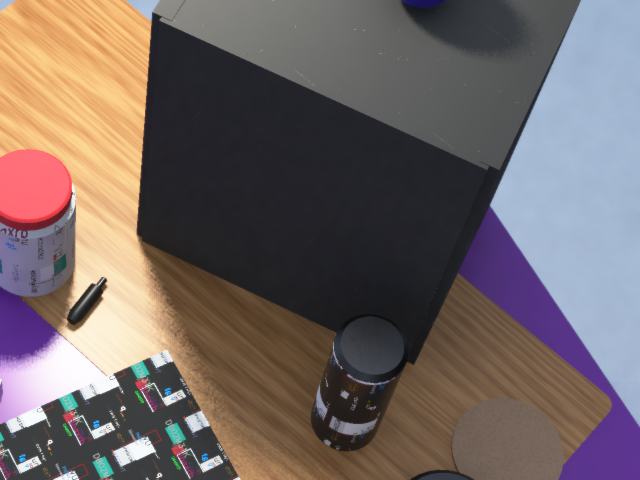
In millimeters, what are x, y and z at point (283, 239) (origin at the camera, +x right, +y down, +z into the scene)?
(-27, 0, 1176)

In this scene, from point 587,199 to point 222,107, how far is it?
1.325 m

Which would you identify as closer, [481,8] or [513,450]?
[481,8]

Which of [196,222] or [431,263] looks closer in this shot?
[431,263]

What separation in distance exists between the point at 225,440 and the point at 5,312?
19.9cm

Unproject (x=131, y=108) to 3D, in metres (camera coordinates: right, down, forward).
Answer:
(-0.159, -0.111, 1.334)

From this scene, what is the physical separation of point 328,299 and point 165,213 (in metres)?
0.142

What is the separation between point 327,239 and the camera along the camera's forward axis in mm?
1149

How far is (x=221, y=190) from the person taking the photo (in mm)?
1158

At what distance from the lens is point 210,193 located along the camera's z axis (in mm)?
1168

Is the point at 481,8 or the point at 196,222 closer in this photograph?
the point at 481,8

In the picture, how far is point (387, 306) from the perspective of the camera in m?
1.188

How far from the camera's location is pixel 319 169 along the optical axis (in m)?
1.081

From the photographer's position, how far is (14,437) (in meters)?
1.161

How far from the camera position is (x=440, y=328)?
49.99 inches

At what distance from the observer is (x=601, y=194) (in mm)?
2322

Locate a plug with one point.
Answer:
(86,302)

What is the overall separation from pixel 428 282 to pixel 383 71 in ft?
0.594
